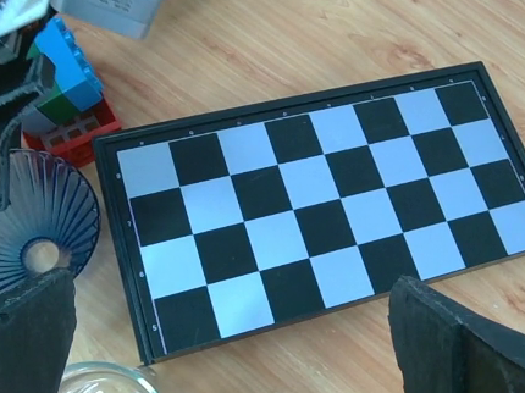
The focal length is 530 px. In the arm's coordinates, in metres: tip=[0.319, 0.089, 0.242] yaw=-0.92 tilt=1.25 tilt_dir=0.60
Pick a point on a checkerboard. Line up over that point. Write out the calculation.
Checkerboard: pixel (288, 201)
Spot straight below the gripper: (195, 365)
Offset right in the image: about 0.059 m
Offset up in the image: about 0.107 m
Image right, in the arm's axes = (cos(yaw), sin(yaw)) = (cos(-0.92), sin(-0.92)) = (0.606, -0.796)
Image up, in the arm's axes = (-sin(yaw), cos(yaw)) = (0.796, 0.606)
Move = offset right * image right + offset up * image up = 0.059 * (0.606, -0.796) + 0.107 * (0.796, 0.606) = (0.121, 0.018) m
Goal = tip + move = (0.319, 0.089) + (0.121, 0.018) = (0.440, 0.107) m
Length of the move = sqrt(0.121^2 + 0.018^2) = 0.122 m
Lined up before moving (within 0.02 m)? 0.122 >= 0.02, so no
